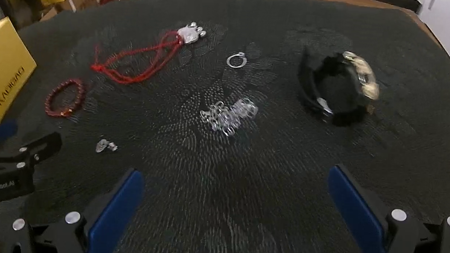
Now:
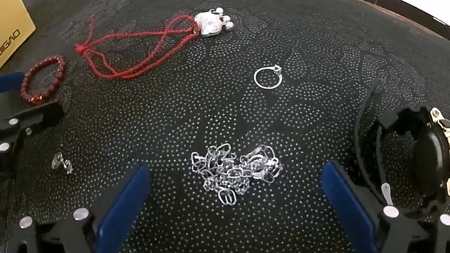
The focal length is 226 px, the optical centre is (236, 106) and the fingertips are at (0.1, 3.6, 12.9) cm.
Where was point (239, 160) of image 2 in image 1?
[230, 108]
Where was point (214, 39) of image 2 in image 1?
[194, 44]
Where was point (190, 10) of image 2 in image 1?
[171, 28]
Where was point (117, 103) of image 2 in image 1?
[139, 98]
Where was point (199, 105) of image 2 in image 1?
[196, 85]
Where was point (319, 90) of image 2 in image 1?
[271, 62]
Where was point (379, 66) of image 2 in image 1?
[313, 38]
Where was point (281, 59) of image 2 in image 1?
[243, 48]
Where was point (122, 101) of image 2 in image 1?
[142, 95]
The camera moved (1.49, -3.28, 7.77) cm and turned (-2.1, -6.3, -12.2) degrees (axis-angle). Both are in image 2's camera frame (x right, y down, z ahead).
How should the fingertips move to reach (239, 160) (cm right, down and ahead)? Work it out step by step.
Match in image 1: (230, 108)
Lens distortion: small
Without the rotation = (230, 108) rotated by (2.1, 6.3, 12.2) degrees = (255, 101)
Disparity in y = 101 − 160 = -59 px
Pixels from centre = 101 − 106 = -5 px
Depth = (focal length × move down − pixels from centre × move ahead) ÷ disparity = (226 × (-3.28) − (-5) × 7.77) ÷ (-59) = (-741.28 − (-38.85)) ÷ (-59) = -702.43 ÷ (-59) = 11.9 cm
Right of the camera = (x − centre x) × depth ÷ focal length = (239 − 236) × 11.9 ÷ 226 = 0.2 cm
Down from the camera = (y − centre y) × depth ÷ focal length = (160 − 106) × 11.9 ÷ 226 = 2.8 cm
From the fingertips = (right, down, depth) − fingertips = (0.2, 2.8, 11.9) − (0.1, 3.6, 12.9) = (0.1, -0.8, -1.0) cm
Would the fingertips close on that exact spot? yes
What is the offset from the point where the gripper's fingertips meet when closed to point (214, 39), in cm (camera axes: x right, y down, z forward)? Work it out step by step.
Match in image 1: (194, 44)
Lens distortion: small
Without the rotation = (194, 44) rotated by (2.1, 6.3, 12.2) degrees = (234, 31)
Disparity in x = 234 − 214 = 20 px
Pixels from centre = 234 − 236 = -2 px
Depth = (focal length × move right − pixels from centre × move ahead) ÷ disparity = (226 × 1.49 − (-2) × 7.77) ÷ 20 = (336.74 − (-15.54)) ÷ 20 = 352.28 ÷ 20 = 17.6 cm
Right of the camera ≈ -1.8 cm
Down from the camera ≈ -5.4 cm
From the fingertips = (right, down, depth) − fingertips = (-1.8, -5.4, 17.6) − (0.1, 3.6, 12.9) = (-1.9, -9.0, 4.7) cm
Would the fingertips close on that exact spot? no
